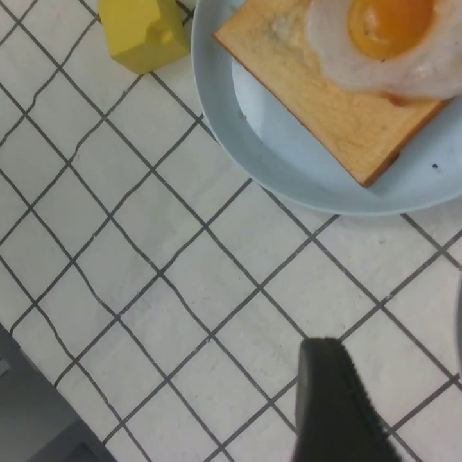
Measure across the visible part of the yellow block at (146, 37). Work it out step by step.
Real size ≈ 4.7 cm
Opposite edges: (105, 37), (188, 37)
Size in pixels = 188 - 105 = 83 px
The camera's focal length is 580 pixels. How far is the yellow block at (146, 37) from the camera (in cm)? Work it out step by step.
Depth = focal length * real size / size in pixels = 580 * 4.7 / 83 = 32.8 cm
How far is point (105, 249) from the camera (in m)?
0.36
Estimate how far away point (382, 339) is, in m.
0.30
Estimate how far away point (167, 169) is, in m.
0.35
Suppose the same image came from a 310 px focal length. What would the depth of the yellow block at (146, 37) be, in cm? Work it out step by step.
Depth = focal length * real size / size in pixels = 310 * 4.7 / 83 = 17.6 cm
